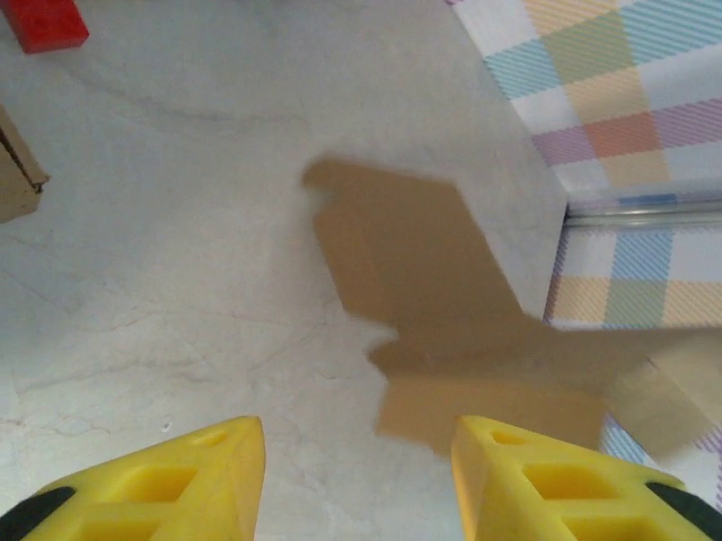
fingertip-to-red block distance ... 11.1 in
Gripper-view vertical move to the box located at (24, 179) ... Up
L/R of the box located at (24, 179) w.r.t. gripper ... Left
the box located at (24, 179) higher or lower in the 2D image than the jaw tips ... Higher
